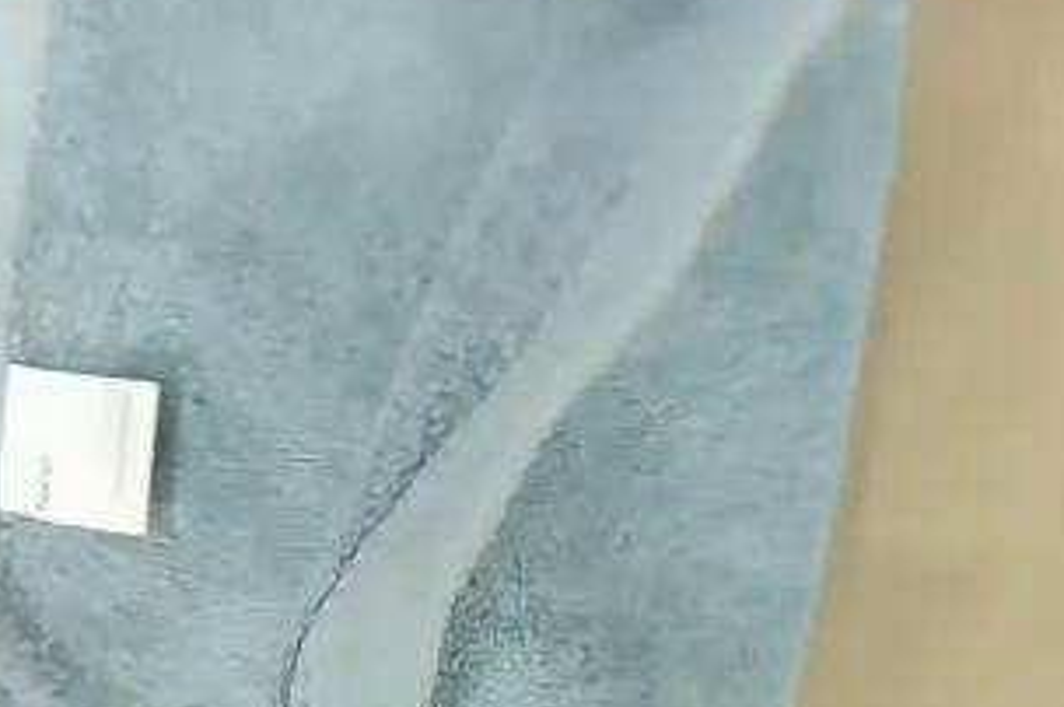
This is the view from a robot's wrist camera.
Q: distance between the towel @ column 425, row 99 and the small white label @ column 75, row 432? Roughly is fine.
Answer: 98 mm
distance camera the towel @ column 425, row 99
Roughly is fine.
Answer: 246 mm
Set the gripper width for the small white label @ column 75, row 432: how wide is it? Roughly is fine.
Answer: 31 mm
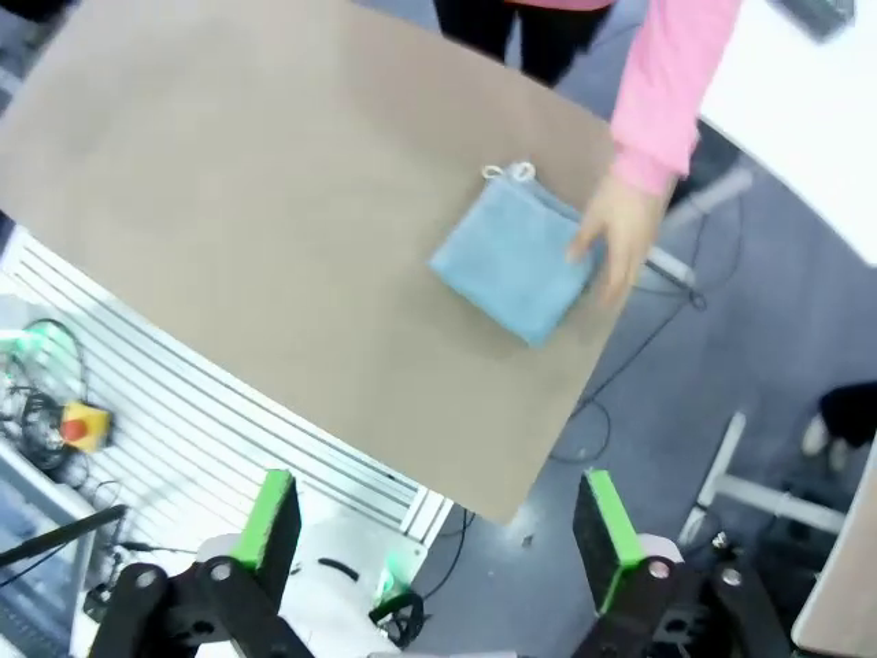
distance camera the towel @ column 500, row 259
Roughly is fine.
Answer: 626 mm
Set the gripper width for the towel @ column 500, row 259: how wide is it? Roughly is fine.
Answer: 179 mm
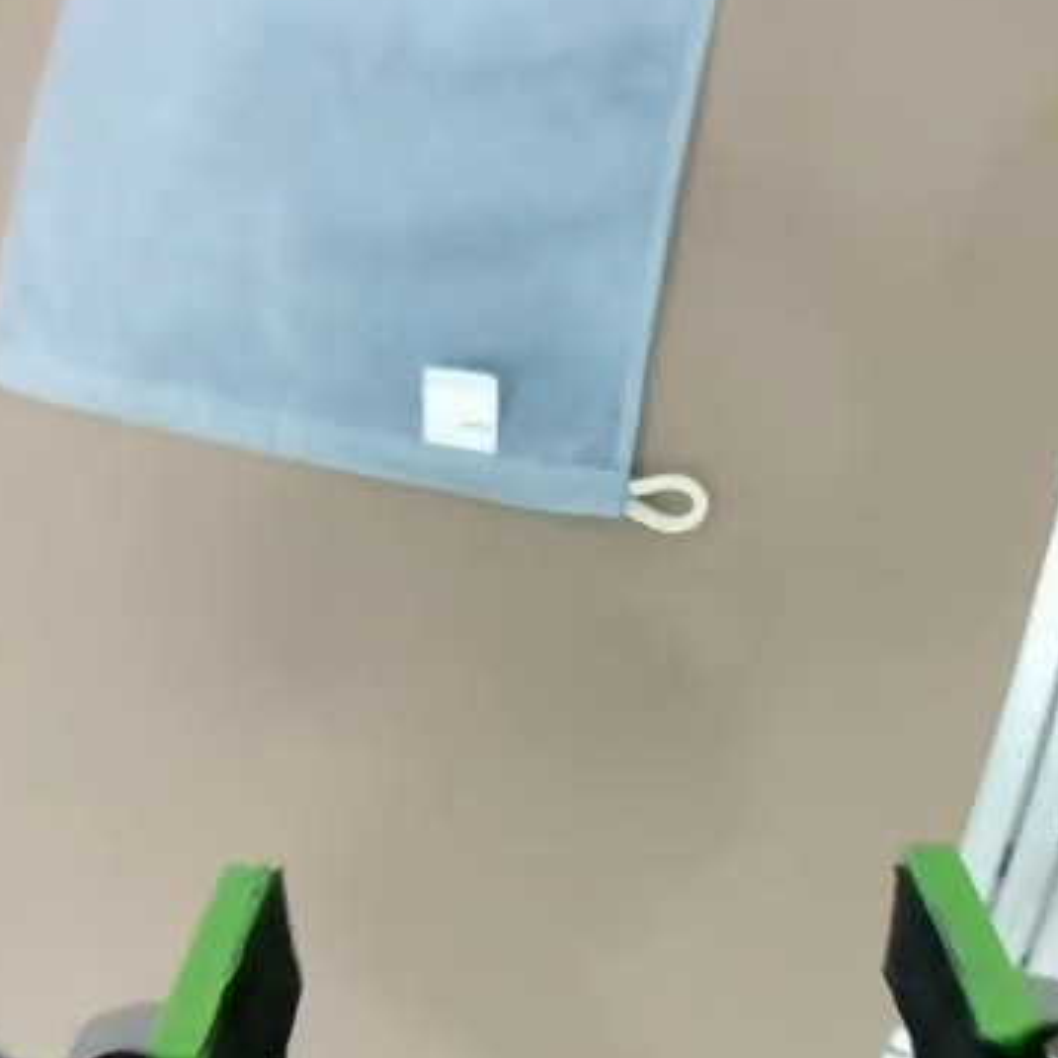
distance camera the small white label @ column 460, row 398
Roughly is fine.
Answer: 430 mm
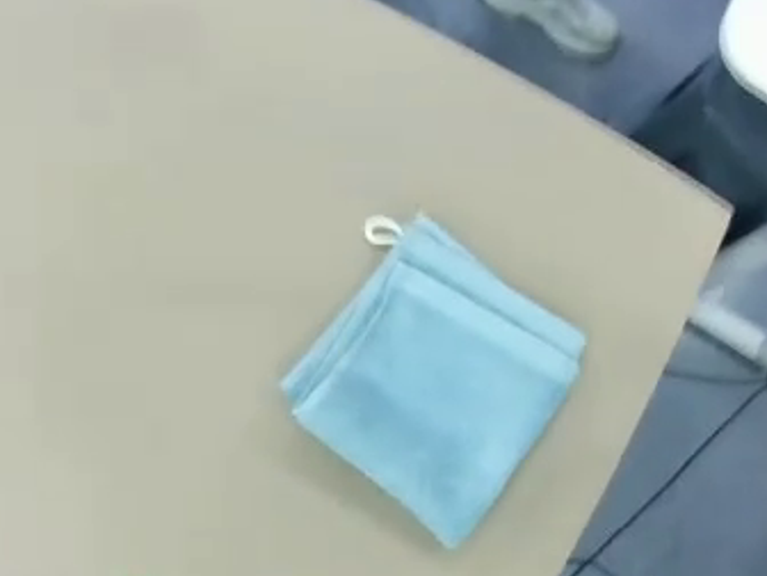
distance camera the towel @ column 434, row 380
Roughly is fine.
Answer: 610 mm
